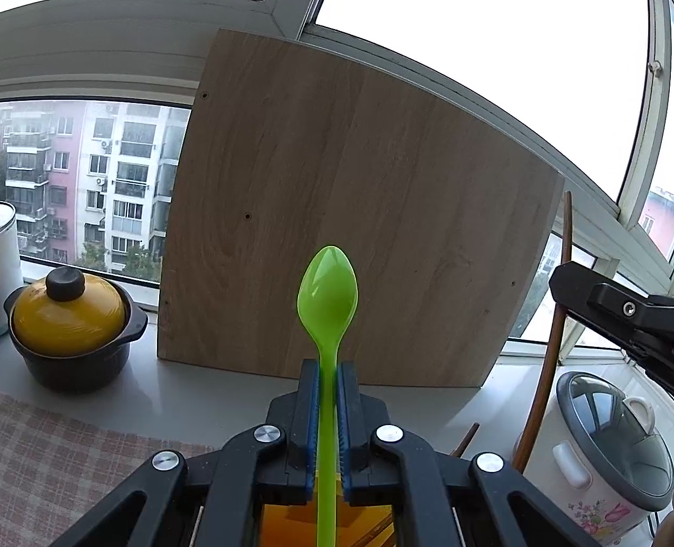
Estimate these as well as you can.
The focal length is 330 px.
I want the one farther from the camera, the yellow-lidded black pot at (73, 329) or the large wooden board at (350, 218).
large wooden board
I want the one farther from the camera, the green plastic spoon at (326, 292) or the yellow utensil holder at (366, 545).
yellow utensil holder
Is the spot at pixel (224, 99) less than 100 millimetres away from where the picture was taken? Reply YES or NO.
NO
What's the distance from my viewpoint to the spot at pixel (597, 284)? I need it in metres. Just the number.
0.092
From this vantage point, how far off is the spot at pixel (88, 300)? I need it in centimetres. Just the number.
28.0
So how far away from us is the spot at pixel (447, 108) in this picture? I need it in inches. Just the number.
14.1
